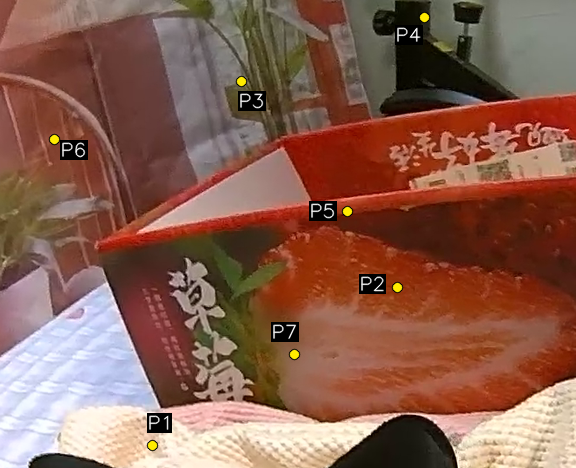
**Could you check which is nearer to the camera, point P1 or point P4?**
point P1

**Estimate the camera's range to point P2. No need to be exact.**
10 inches

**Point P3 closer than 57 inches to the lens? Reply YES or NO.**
YES

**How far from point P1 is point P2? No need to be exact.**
5 inches

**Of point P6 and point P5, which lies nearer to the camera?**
point P5

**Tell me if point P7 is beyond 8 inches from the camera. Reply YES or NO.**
YES

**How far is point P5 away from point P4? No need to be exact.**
39 inches

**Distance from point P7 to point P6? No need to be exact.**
22 inches

